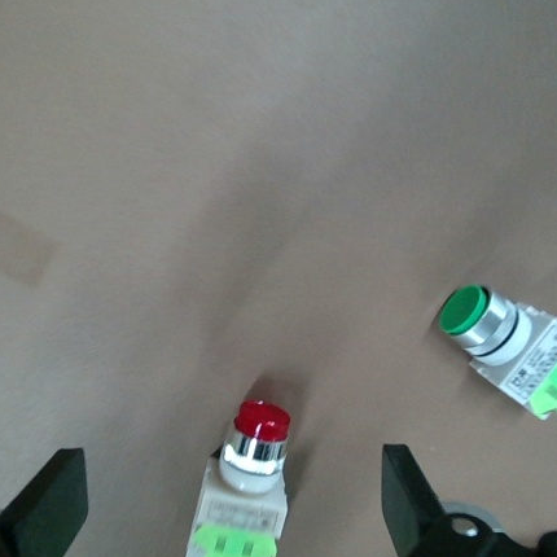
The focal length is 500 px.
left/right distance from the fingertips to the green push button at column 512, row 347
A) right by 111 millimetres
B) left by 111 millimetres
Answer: A
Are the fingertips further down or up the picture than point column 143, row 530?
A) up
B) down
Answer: A
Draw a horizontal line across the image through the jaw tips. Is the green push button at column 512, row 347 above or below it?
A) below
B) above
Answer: B
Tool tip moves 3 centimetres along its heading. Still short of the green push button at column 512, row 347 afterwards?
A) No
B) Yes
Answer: B
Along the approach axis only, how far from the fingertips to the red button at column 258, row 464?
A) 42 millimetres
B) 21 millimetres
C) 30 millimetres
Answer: A
